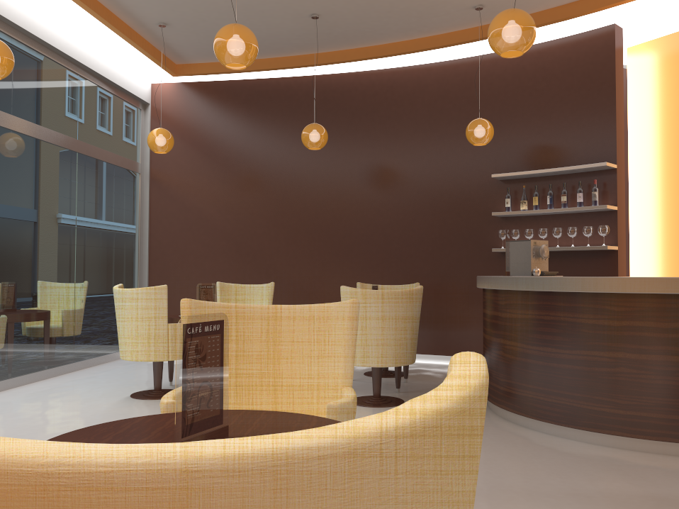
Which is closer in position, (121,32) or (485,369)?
(485,369)

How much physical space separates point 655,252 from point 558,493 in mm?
4741

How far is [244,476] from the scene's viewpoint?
0.49 m

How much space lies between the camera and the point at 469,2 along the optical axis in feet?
21.8

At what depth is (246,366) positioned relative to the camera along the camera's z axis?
265cm

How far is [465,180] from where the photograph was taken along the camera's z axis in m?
7.73

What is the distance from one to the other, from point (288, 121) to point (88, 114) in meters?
2.52

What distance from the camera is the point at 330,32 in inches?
295

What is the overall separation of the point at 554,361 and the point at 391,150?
445 centimetres

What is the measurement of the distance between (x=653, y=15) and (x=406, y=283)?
161 inches

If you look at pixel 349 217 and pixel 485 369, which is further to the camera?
pixel 349 217

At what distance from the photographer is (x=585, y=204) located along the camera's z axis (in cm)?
687

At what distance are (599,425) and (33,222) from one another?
5565 millimetres

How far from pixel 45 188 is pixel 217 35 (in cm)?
350

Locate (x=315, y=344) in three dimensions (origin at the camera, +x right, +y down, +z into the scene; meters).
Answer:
(-0.10, 0.38, 2.63)

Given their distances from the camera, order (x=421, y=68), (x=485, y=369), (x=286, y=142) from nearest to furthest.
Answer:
1. (x=485, y=369)
2. (x=421, y=68)
3. (x=286, y=142)

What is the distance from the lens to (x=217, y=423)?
166 cm

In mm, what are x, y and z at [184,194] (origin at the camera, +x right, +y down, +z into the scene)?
(-2161, -836, 8794)

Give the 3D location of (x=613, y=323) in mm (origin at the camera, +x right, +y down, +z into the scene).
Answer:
(1760, 444, 4019)

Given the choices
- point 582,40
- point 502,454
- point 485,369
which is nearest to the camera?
point 485,369

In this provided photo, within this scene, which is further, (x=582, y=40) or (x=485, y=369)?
(x=582, y=40)

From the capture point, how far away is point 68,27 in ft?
22.7

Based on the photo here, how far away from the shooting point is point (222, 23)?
23.8 ft
